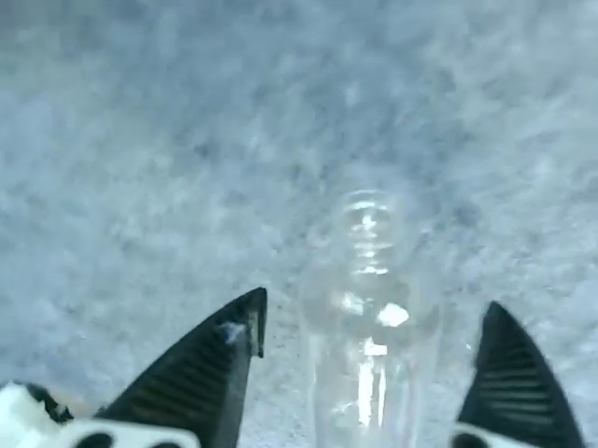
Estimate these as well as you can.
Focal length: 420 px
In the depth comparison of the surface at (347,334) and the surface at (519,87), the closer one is the surface at (519,87).
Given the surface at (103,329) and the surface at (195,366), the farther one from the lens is the surface at (103,329).
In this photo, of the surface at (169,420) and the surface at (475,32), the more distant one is the surface at (475,32).
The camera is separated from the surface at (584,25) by 0.093 meters.
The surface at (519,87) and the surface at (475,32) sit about 0.018 meters from each other.
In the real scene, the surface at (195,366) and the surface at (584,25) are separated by 0.114 meters, point to point.
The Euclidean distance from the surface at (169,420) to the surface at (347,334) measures 0.084 meters.
